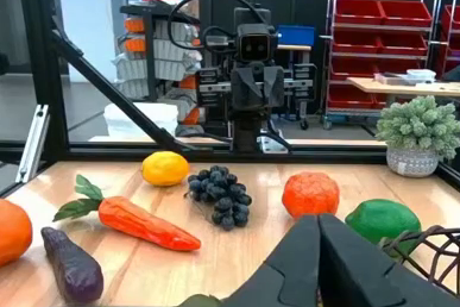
Q1. If this photo were printed on thin paper and viewed from the back against a light, which side would the carrot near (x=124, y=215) be on, left or right? Answer in JSON.
A1. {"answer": "right"}

Q2. After turning this image 90 degrees to the left, is the carrot in the top or bottom half? Answer in JSON.
A2. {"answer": "bottom"}

